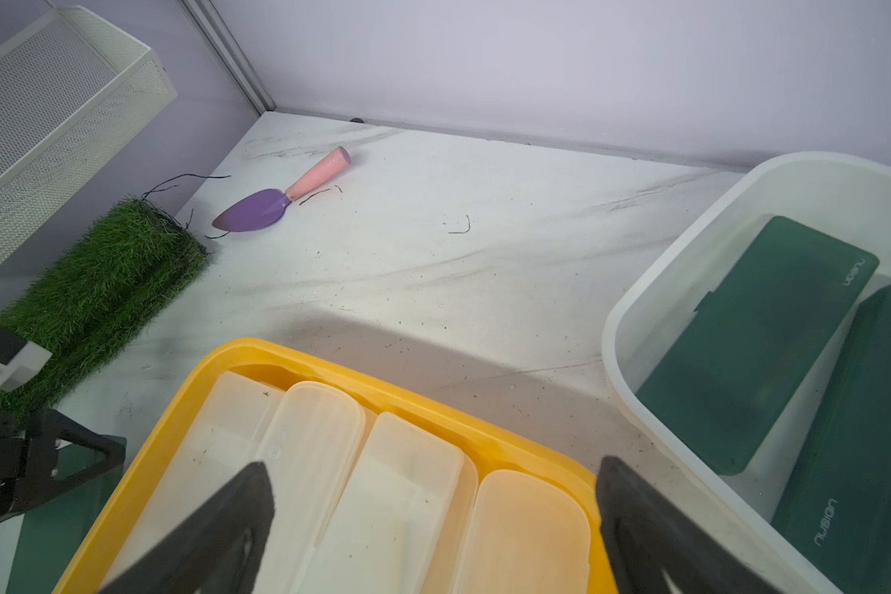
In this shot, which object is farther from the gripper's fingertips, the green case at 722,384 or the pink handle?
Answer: pink handle
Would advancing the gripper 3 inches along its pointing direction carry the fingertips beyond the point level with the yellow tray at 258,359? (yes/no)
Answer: no
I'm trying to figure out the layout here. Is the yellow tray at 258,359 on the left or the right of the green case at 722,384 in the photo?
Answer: left
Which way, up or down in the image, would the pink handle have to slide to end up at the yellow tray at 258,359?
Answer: down
